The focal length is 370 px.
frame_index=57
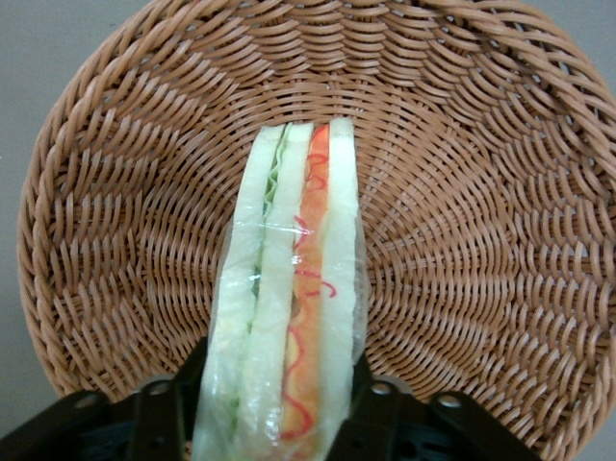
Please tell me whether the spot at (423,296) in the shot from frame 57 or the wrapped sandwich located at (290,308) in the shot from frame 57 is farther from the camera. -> spot at (423,296) in the shot from frame 57
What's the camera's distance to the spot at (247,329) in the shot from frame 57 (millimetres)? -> 125
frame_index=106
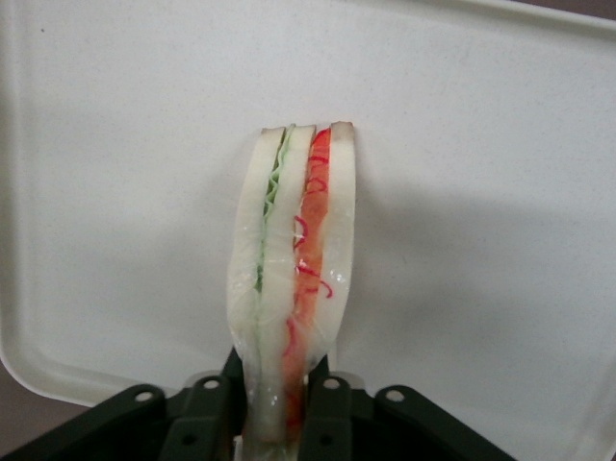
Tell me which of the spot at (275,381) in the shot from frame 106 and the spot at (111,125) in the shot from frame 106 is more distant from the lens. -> spot at (111,125) in the shot from frame 106
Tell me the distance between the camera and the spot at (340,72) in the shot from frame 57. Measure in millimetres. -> 192
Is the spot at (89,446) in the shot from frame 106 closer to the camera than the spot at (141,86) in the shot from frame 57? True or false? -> True.
